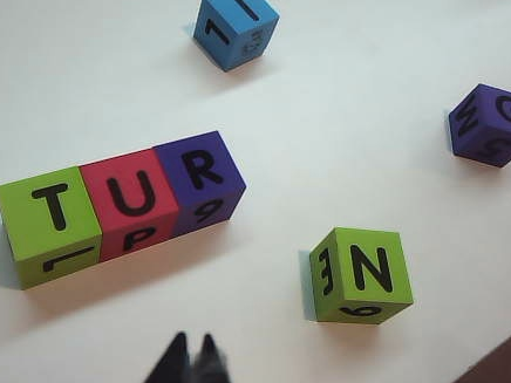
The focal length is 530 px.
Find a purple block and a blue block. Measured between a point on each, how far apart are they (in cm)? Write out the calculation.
Purple block: pixel (490, 123), depth ≈ 47.0 cm
Blue block: pixel (236, 24), depth ≈ 45.7 cm
Difference across the image ≈ 23.9 cm
Depth difference = 47.0 - 45.7 = 1.3 cm
Total distance = sqrt(difference across the image^2 + depth difference^2) = sqrt(23.9^2 + 1.3^2) = 23.9 cm
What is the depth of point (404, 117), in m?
0.519
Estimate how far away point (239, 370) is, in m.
0.350
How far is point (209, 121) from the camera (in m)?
0.456
